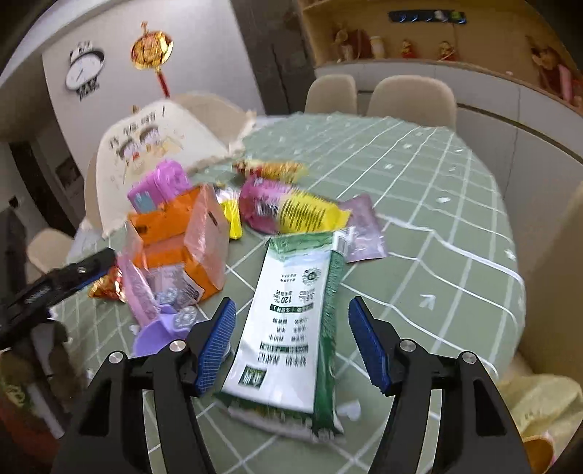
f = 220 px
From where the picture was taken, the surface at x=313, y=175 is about 13in away.
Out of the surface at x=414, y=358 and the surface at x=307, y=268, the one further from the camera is the surface at x=307, y=268.
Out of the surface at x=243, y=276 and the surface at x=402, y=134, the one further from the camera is the surface at x=402, y=134.
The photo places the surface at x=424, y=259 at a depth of 7in.
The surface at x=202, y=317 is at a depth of 7in.
